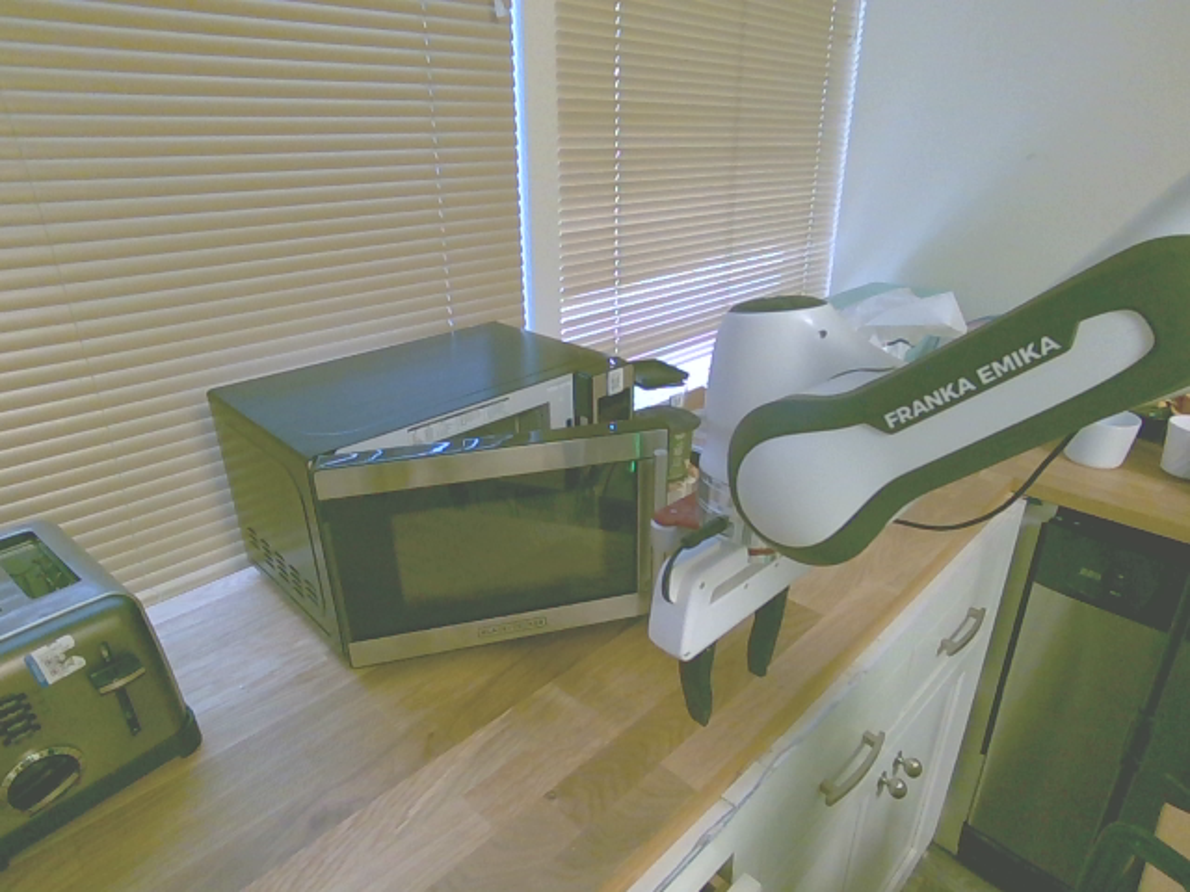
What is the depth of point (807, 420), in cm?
40.0
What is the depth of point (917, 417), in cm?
36.4
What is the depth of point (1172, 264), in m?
0.302
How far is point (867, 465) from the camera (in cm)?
38.3
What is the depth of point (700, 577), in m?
0.524
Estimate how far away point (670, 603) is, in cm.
53.5
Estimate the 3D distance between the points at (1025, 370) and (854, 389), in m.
0.111
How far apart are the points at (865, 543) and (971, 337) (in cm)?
12.0
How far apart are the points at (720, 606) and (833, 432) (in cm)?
21.2
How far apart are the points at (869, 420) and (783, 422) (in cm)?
4.7
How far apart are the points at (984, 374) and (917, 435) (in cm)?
4.2
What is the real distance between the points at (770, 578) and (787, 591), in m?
0.058
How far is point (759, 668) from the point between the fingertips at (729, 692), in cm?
4.0
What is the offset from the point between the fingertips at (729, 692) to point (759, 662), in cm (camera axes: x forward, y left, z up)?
1.9, -3.0, 2.1
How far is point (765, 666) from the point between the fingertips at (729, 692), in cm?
4.2
